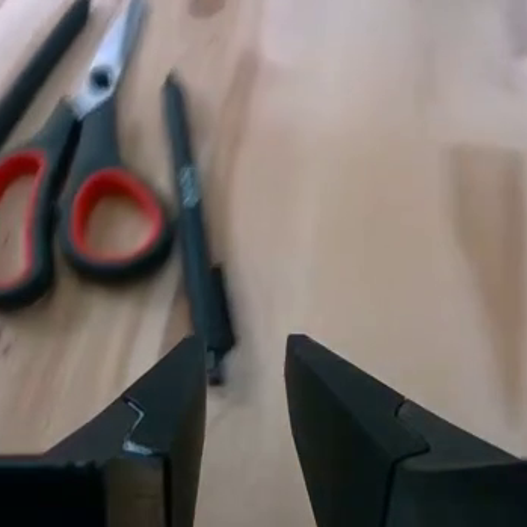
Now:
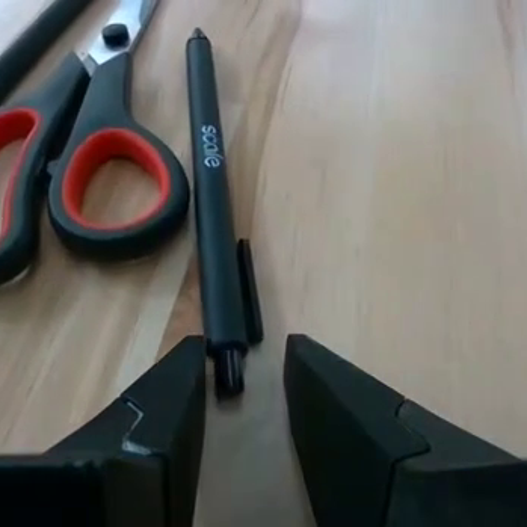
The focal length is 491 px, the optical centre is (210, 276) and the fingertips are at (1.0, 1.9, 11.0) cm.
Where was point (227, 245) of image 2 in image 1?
[206, 266]
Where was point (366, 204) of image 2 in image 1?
[315, 229]
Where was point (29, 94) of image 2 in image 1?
[30, 137]
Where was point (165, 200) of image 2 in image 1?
[155, 233]
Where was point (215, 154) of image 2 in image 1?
[192, 194]
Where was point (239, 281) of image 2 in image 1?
[217, 298]
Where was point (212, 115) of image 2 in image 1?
[189, 155]
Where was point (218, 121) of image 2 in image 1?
[193, 161]
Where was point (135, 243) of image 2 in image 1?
[132, 270]
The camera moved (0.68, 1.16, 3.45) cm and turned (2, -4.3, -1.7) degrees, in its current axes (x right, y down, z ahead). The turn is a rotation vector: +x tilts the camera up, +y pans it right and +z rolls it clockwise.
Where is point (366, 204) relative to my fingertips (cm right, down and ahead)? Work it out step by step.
Same point in image 1: (315, 229)
Lens distortion: small
Without the rotation = (315, 229) rotated by (-2, 4.3, 1.7) degrees = (355, 249)
Shift in y = 249 - 204 = 45 px
Pixels from centre = 249 - 276 = -27 px
Depth = (focal length * move down - pixels from centre * move ahead) / shift = (491 * 1.16 - (-27) * 3.45) / 45 = (569.56 - (-93.15)) / 45 = 662.71 / 45 = 14.7 cm
Right of the camera = (x - centre x) * depth / focal length = (366 - 210) * 14.7 / 491 = 4.7 cm
Down from the camera = (y - centre y) * depth / focal length = (204 - 276) * 14.7 / 491 = -2.2 cm
Offset = (right, down, depth) - fingertips = (4.7, -2.2, 14.7) - (1.0, 1.9, 11.0) = (3.7, -4.1, 3.7) cm
If I closed now, would that point be between the fingertips? no
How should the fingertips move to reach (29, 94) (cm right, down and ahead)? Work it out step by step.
Same point in image 1: (30, 137)
Lens distortion: small
Without the rotation = (30, 137) rotated by (-2, 4.3, 1.7) degrees = (76, 154)
Shift in y = 154 - 94 = 60 px
Pixels from centre = 154 - 276 = -122 px
Depth = (focal length * move down - pixels from centre * move ahead) / shift = (491 * 1.16 - (-122) * 3.45) / 60 = (569.56 - (-420.9)) / 60 = 990.46 / 60 = 16.5 cm
Right of the camera = (x - centre x) * depth / focal length = (29 - 210) * 16.5 / 491 = -6.1 cm
Down from the camera = (y - centre y) * depth / focal length = (94 - 276) * 16.5 / 491 = -6.1 cm
Offset = (right, down, depth) - fingertips = (-6.1, -6.1, 16.5) - (1.0, 1.9, 11.0) = (-7.1, -8.0, 5.5) cm
If I closed now, would that point be between the fingertips? no
